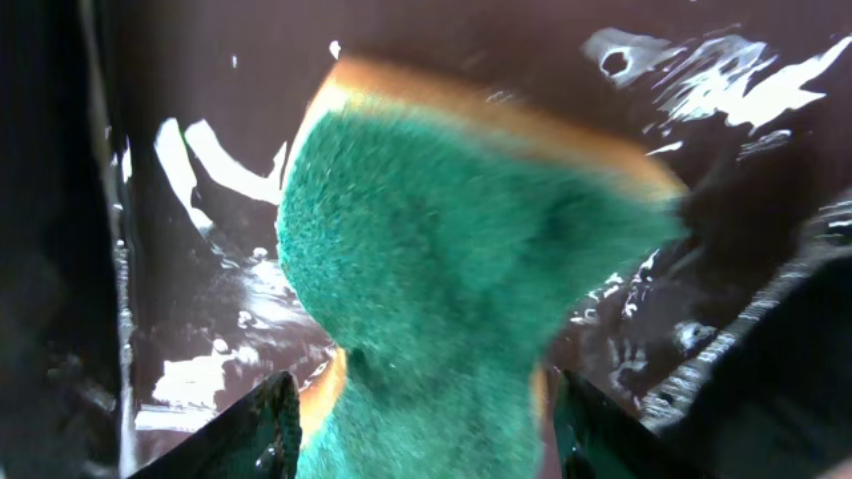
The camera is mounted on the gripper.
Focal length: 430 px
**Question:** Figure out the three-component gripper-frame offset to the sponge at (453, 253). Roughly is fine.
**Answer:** right 1 cm; up 3 cm; forward 1 cm

